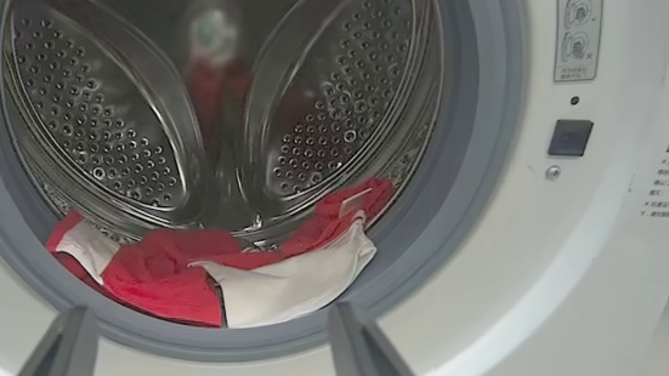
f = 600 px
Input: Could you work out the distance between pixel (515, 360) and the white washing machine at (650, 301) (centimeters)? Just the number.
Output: 8.6
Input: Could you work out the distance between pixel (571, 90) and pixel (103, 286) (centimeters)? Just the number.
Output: 29.4
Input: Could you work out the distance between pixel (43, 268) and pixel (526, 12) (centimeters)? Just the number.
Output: 30.5
